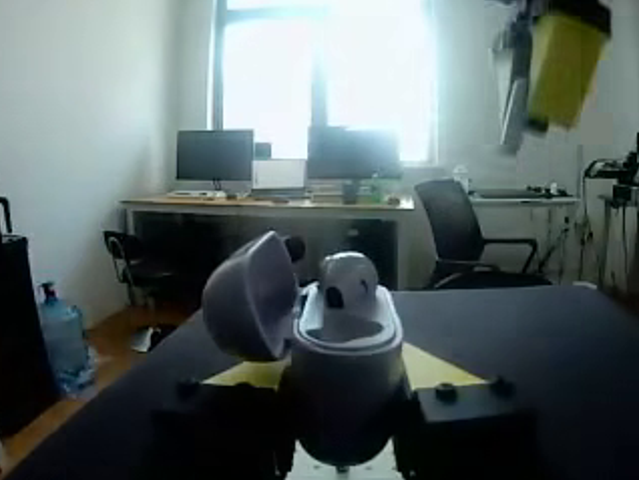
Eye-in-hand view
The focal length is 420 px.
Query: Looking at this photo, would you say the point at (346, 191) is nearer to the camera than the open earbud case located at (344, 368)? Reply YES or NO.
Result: NO
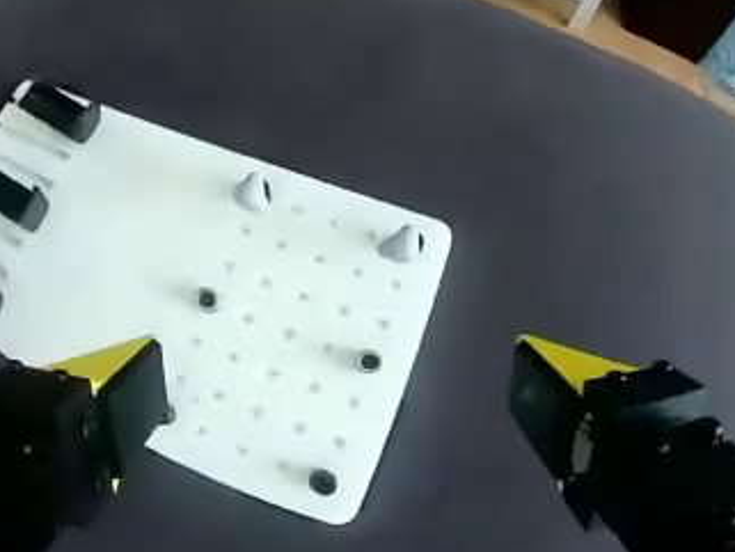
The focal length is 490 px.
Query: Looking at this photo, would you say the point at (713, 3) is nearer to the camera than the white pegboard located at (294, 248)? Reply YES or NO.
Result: NO
